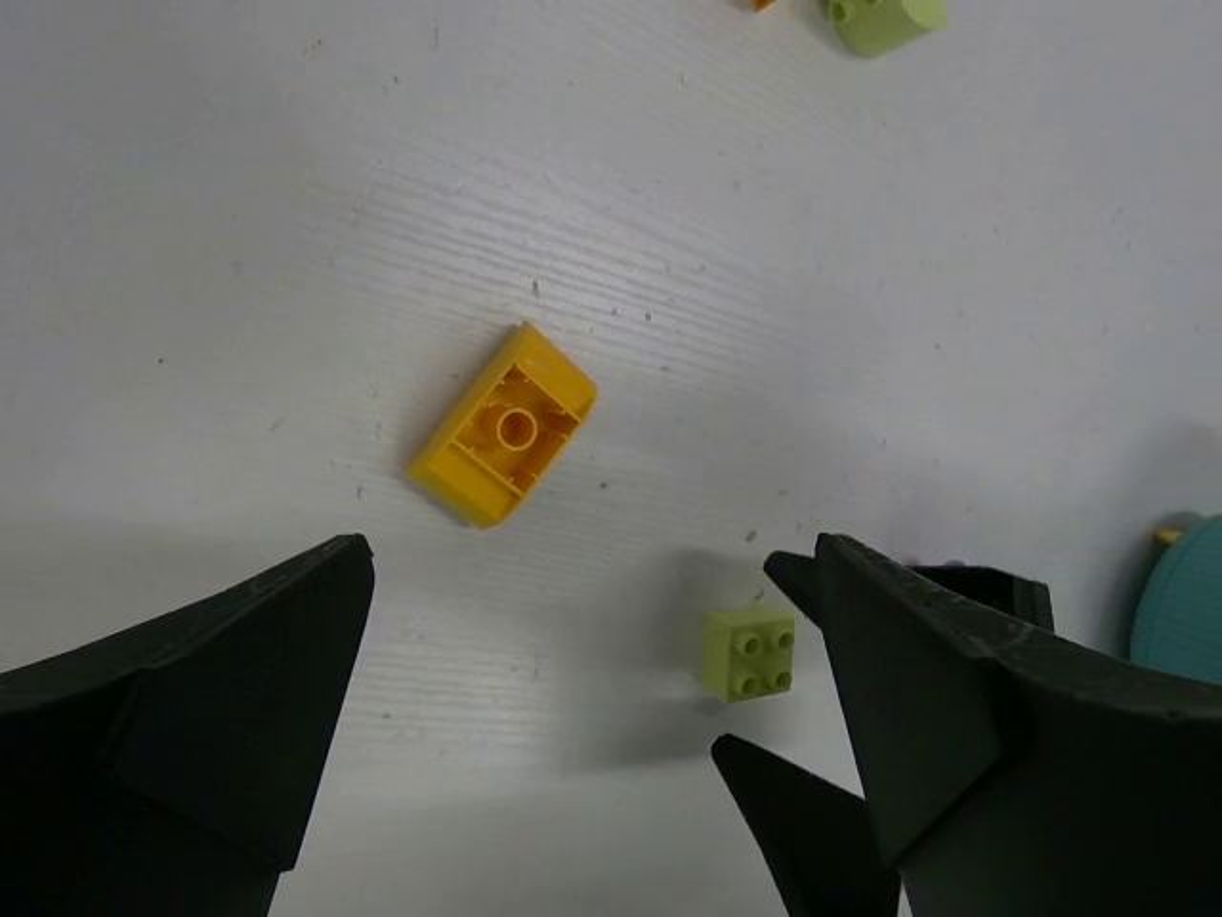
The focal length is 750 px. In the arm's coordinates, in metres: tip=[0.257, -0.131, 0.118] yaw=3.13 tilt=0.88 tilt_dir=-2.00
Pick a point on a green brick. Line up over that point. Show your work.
Green brick: pixel (749, 640)
Going straight down, the gripper lands at: (466, 494)
Error right in the image ≈ 0.109 m
Error up in the image ≈ -0.065 m
Image right, in the arm's axes = (cos(yaw), sin(yaw)) = (cos(3.13), sin(3.13)) = (-1.000, 0.012)
Image up, in the arm's axes = (-sin(yaw), cos(yaw)) = (-0.012, -1.000)
Move = error right × image right + error up × image up = 0.109 × (-1.000, 0.012) + (-0.065) × (-0.012, -1.000) = (-0.108, 0.066) m
New position = tip + move = (0.257, -0.131) + (-0.108, 0.066) = (0.149, -0.065) m
Distance to move = √((-0.108)² + 0.066²) = 0.127 m
Lined up already (within 0.02 m)? 0.127 ≥ 0.02, so no
